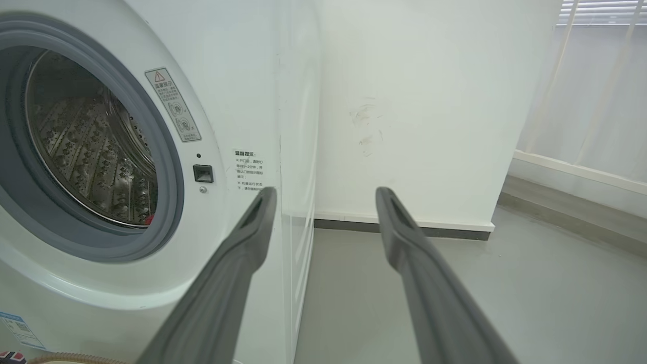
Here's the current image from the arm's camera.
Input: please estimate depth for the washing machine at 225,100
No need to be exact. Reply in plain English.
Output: Seen from the camera, the washing machine at 225,100 lies at a depth of 250 millimeters.
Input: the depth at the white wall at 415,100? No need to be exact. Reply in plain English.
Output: The camera is separated from the white wall at 415,100 by 816 millimeters.
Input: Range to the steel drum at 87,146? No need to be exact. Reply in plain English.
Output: The camera sees the steel drum at 87,146 at a depth of 583 millimeters.
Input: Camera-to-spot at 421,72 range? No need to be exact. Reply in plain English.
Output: Judging by eye, the spot at 421,72 is 779 millimeters from the camera.
